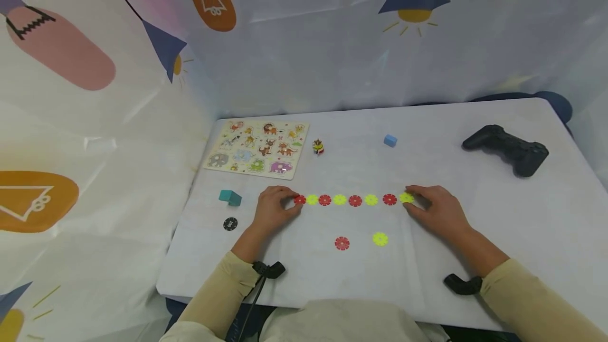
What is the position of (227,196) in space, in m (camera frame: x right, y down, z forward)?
(-0.195, 0.068, 0.553)

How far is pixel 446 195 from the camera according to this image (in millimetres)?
445

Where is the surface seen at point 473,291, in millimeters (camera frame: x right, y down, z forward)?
(301, 236, 386)

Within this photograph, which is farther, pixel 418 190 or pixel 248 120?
pixel 248 120

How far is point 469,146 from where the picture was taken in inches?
21.66

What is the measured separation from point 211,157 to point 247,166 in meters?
0.139

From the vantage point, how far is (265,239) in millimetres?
487

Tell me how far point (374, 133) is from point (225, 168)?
45.7cm

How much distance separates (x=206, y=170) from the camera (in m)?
0.674

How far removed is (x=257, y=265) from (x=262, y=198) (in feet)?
0.544

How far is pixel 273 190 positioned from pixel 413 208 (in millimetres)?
329

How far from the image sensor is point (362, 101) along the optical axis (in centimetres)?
65.8

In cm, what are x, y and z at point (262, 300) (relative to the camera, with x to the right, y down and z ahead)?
(-8.9, 31.0, 47.1)

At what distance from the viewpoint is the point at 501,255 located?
14.86 inches

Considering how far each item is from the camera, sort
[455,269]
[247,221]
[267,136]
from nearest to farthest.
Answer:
1. [455,269]
2. [247,221]
3. [267,136]

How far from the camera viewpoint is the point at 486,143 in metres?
0.536

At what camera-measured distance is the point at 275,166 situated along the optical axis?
2.073 ft

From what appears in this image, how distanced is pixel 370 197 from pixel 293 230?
213 millimetres

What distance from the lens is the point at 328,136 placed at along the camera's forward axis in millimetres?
654

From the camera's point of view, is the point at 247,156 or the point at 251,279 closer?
the point at 251,279

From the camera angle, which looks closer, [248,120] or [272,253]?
[272,253]

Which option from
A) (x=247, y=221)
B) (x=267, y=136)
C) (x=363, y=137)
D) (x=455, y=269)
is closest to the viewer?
(x=455, y=269)

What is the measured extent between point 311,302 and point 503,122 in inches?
26.45
